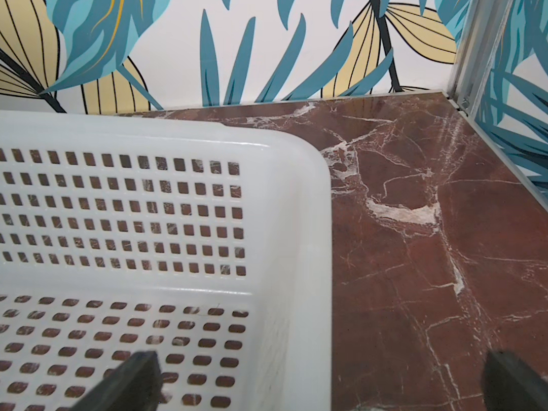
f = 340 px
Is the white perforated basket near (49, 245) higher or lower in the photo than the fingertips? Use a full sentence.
The white perforated basket near (49, 245) is higher in the photo.
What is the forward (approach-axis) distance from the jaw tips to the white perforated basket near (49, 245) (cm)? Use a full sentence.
To be level with the white perforated basket near (49, 245), the gripper must still advance 10.7 centimeters.
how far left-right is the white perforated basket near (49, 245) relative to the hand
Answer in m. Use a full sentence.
The lateral move that lines the hand up with the white perforated basket near (49, 245) is 0.169 meters left.
